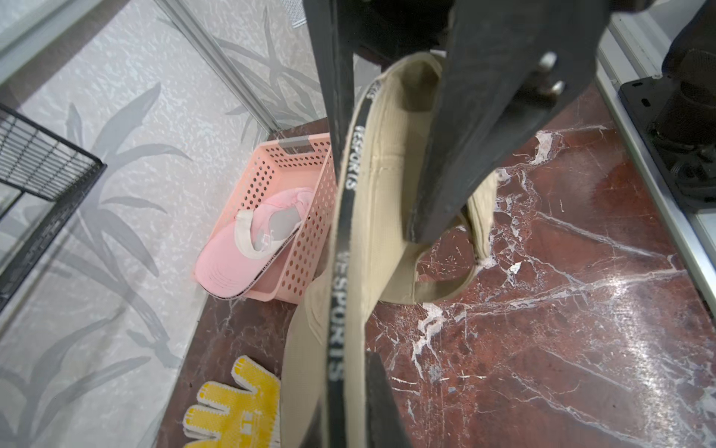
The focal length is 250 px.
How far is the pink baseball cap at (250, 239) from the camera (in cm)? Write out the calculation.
Physical span ≈ 24.1 cm
Edges: (207, 291), (294, 188)
Span in pixels = √((294 - 207)² + (291 - 188)²) = 135 px
Distance = focal length · physical span / span in pixels = 250 · 24.1 / 135 = 44.6 cm
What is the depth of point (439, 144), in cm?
7.7
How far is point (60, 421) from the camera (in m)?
0.352
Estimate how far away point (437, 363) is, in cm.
30.4
